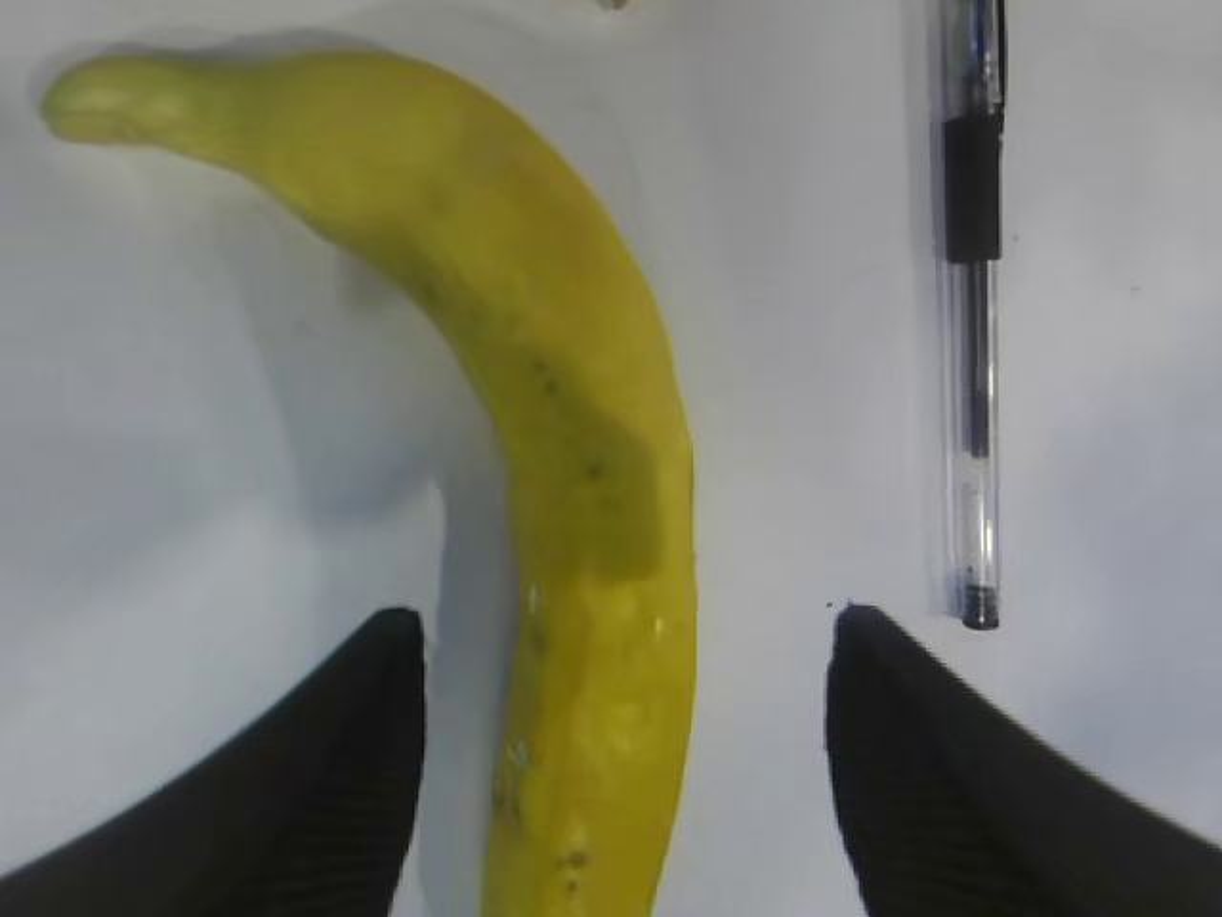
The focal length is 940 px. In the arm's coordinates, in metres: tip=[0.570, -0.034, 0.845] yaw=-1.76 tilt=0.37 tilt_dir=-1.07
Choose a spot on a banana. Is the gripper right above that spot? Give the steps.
Banana: at (571, 438)
Going straight down, the gripper lands at: (568, 595)
Offset right in the image ~ 0.001 m
Offset up in the image ~ 0.026 m
Image right, in the arm's axes = (cos(yaw), sin(yaw)) = (cos(-1.76), sin(-1.76)) = (-0.188, -0.982)
Image up, in the arm's axes = (-sin(yaw), cos(yaw)) = (0.982, -0.188)
Move = offset right * image right + offset up * image up = 0.001 * (-0.188, -0.982) + 0.026 * (0.982, -0.188) = (0.025, -0.006) m
New position = tip + move = (0.570, -0.034) + (0.025, -0.006) = (0.595, -0.040) m
Length of the move = sqrt(0.025**2 + (-0.006)**2) = 0.026 m
Lined up (within 0.02 m)? 0.026 >= 0.02, so no
